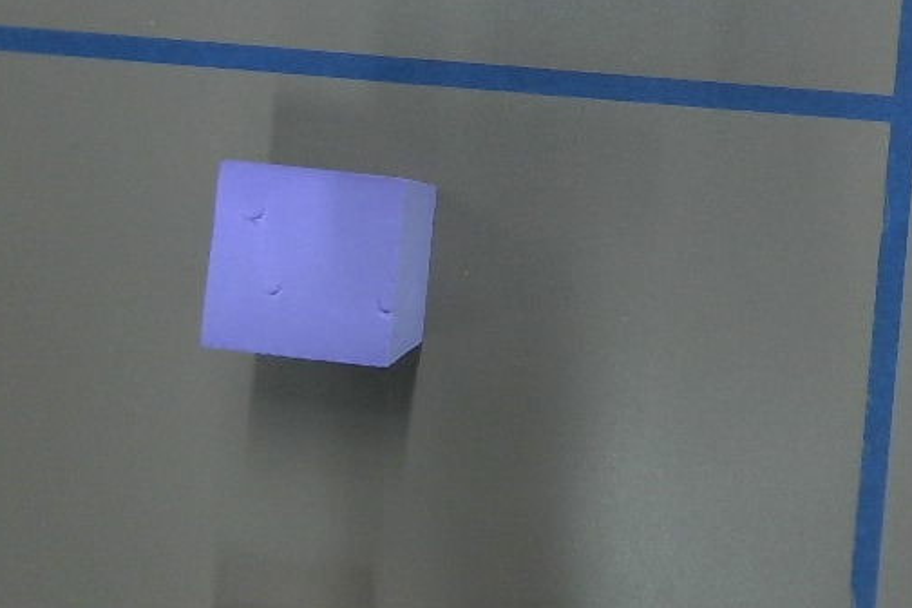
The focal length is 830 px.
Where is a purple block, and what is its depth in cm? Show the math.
Pixel: (317, 275)
Edges: (209, 252), (425, 276)
Apparent size = √((425 − 209)² + (276 − 252)²) = 217 px
True size ≈ 7.4 cm
Depth = focal length × true size / apparent size = 830 × 7.4 / 217 = 28.3 cm
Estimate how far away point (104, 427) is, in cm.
32.8
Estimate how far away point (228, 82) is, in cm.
32.8
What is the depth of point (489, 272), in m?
0.321
